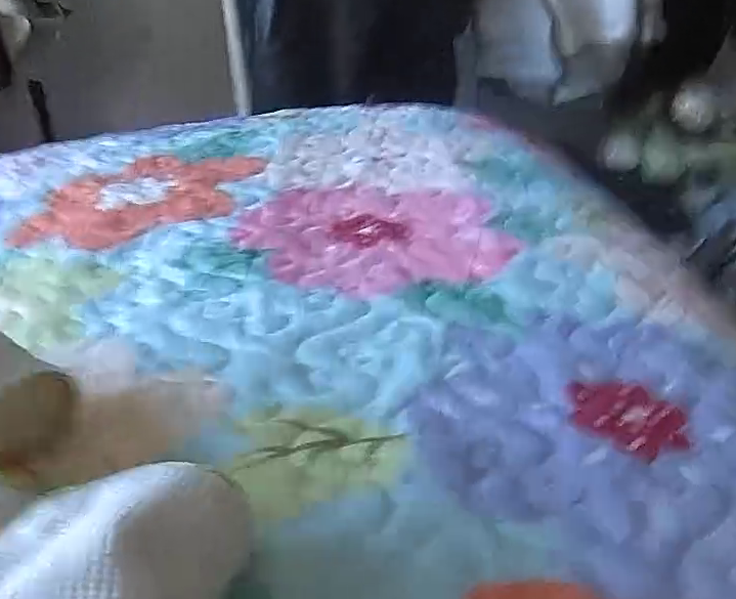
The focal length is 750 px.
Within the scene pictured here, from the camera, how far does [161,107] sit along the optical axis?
3.931ft

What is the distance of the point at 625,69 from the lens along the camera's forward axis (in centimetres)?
104.0

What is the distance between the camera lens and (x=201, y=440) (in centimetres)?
25.8

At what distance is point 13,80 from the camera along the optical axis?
3.082 feet

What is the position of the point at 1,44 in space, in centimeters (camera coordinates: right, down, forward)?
(-45.5, -36.1, 88.8)

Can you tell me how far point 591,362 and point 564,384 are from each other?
2.2cm

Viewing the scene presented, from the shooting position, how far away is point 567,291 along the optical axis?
13.96 inches

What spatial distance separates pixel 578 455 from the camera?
0.25m

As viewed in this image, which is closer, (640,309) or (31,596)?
(31,596)

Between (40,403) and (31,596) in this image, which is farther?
(40,403)

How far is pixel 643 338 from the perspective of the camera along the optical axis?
317 mm

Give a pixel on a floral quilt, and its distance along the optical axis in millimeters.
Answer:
(472,354), 304 millimeters

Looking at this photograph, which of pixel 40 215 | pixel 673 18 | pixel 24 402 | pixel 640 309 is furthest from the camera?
pixel 673 18

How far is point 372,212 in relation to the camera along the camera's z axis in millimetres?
454

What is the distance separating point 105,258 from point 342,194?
153 mm

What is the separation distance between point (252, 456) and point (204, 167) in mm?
355

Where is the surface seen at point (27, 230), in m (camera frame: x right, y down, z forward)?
(-0.223, -0.054, 0.475)
